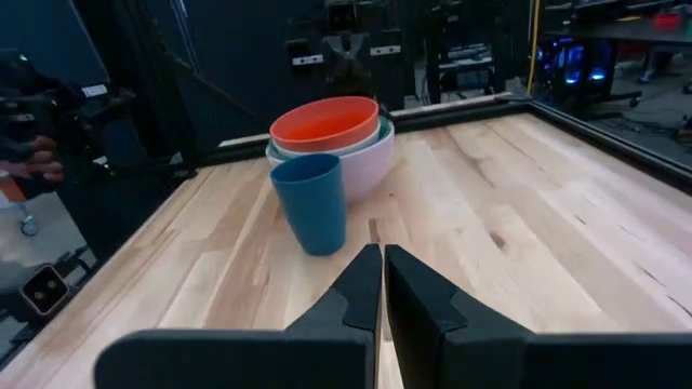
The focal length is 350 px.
In the image, going from the red bowl at (330, 123) to the blue cup, is the direction up or down?
[A] down
[B] up
[A] down
Does the blue cup measure under 20 cm across?
[A] Yes
[B] No
[A] Yes
In this wrist-camera image, is the blue cup closer to the camera than the red bowl at (330, 123) or farther from it?
[A] farther
[B] closer
[B] closer
